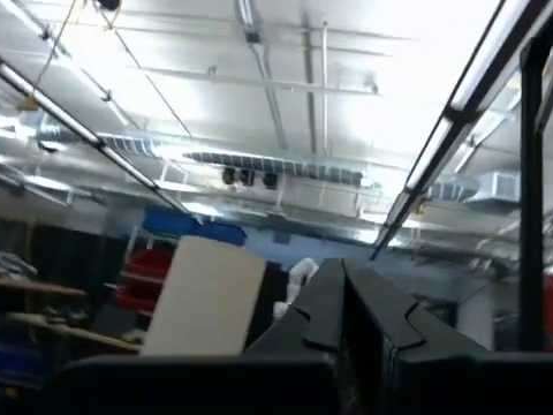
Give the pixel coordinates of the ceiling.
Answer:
[324, 187]

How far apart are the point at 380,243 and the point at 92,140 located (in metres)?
3.242

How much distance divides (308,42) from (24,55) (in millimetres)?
2145

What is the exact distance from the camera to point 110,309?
3181mm

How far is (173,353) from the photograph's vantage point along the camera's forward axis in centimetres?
56.4

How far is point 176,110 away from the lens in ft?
10.613

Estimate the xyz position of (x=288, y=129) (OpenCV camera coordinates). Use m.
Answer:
(0.106, -0.650, 3.134)

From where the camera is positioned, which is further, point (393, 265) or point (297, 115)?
point (393, 265)

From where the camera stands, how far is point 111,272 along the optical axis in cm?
390.5

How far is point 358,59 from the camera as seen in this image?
225.2cm

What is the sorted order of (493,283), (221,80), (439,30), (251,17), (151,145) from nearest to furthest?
(439,30) < (251,17) < (221,80) < (151,145) < (493,283)

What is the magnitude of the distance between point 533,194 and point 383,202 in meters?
3.168

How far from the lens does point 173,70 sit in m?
2.769

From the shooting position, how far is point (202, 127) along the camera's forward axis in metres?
3.402

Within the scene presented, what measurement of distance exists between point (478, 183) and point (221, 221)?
9.202 feet

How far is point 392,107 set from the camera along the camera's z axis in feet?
8.416

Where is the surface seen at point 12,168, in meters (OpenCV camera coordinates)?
(-3.203, -0.468, 4.739)

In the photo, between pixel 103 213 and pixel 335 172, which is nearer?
pixel 335 172
